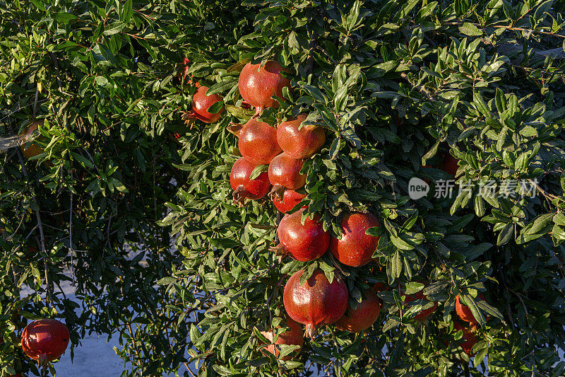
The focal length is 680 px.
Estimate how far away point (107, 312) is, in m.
1.329
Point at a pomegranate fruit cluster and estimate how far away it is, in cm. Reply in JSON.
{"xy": [271, 142], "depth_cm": 91.5}
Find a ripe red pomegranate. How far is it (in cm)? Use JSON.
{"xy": [315, 300], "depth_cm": 86.4}
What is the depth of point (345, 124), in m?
0.823
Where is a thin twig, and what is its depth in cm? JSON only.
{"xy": [42, 235], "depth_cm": 119.7}
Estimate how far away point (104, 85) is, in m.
1.045
